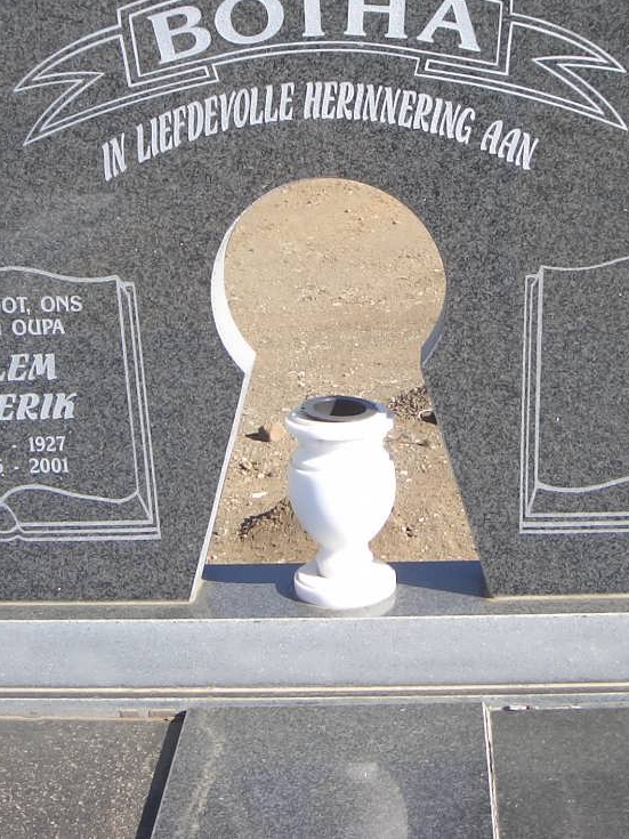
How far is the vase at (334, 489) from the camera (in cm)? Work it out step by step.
Edges: (338, 395), (347, 611)
True size ≈ 28.5 cm
Size in the image = √((347 - 338)² + (611 - 395)²) = 216 px
Focal length ≈ 1540 px
Depth = focal length · true size / size in the image = 1540 · 28.5 / 216 = 203.2 cm
